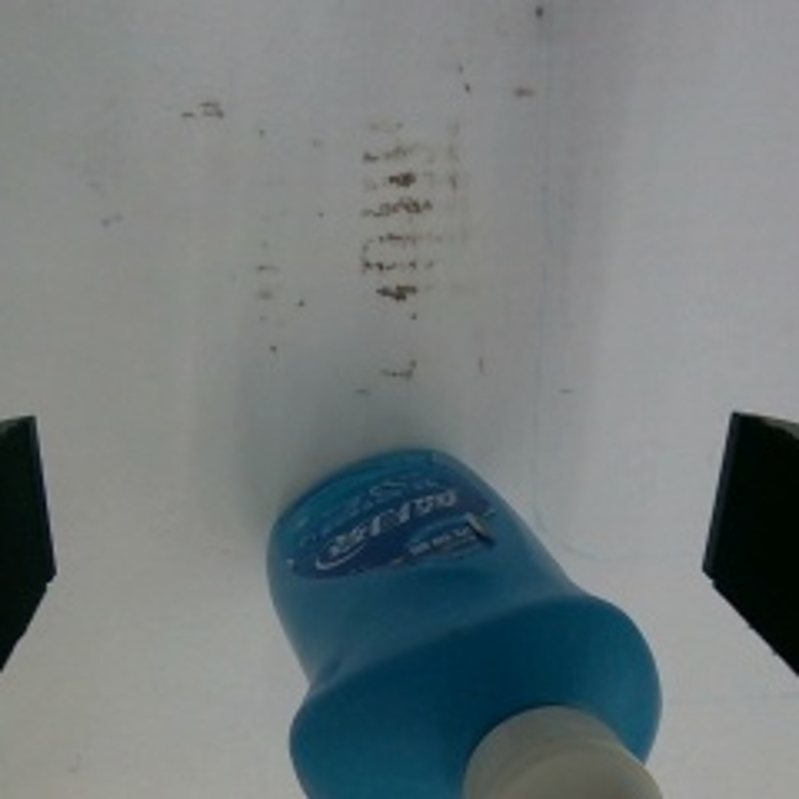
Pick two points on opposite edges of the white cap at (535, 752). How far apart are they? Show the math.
Actual size ≈ 2.8 cm
Opposite edges: (474, 752), (630, 752)
Size in the image = 630 - 474 = 156 px
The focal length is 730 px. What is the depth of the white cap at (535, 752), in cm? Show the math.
Distance = focal length × actual size / size in the image = 730 × 2.8 / 156 = 13.1 cm
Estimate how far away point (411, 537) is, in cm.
22.5
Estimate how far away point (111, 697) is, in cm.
31.6
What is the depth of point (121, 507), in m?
0.305
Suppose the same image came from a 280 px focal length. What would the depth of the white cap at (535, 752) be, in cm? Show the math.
Distance = focal length × actual size / size in the image = 280 × 2.8 / 156 = 5.0 cm
